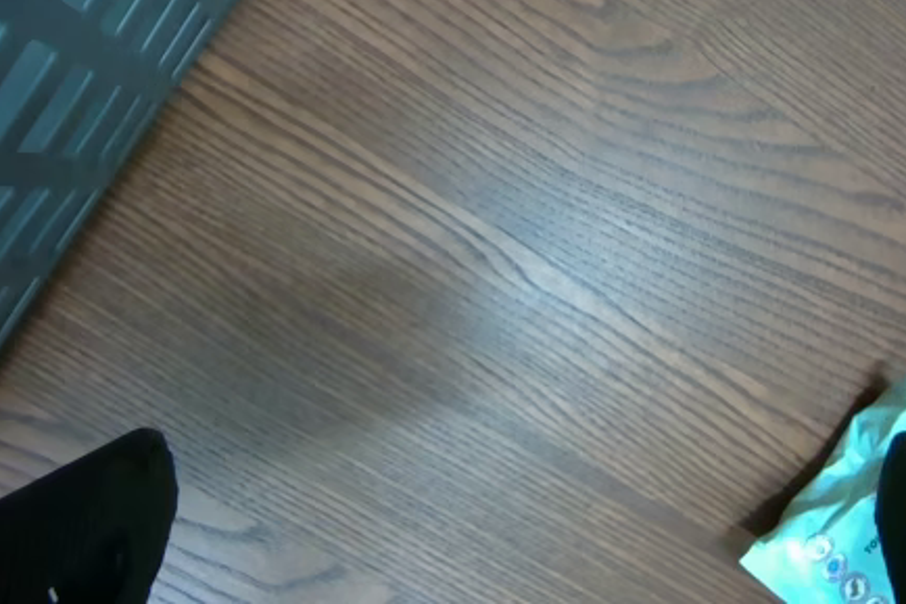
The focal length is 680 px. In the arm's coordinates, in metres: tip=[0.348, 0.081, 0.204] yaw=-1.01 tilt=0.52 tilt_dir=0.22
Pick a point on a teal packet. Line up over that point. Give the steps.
Teal packet: pixel (815, 561)
Spot straight below the gripper: (427, 321)
Error right in the image ≈ 0.174 m
Error up in the image ≈ -0.108 m
Image right, in the arm's axes = (cos(yaw), sin(yaw)) = (cos(-1.01), sin(-1.01)) = (0.532, -0.847)
Image up, in the arm's axes = (-sin(yaw), cos(yaw)) = (0.847, 0.532)
Move = error right · image right + error up · image up = 0.174 · (0.532, -0.847) + (-0.108) · (0.847, 0.532) = (0.001, -0.205) m
Target = tip + move = (0.348, 0.081) + (0.001, -0.205) = (0.349, -0.124) m
Length of the move = √(0.001² + (-0.205)²) = 0.205 m
Lined up already (within 0.02 m)? 0.205 ≥ 0.02, so no
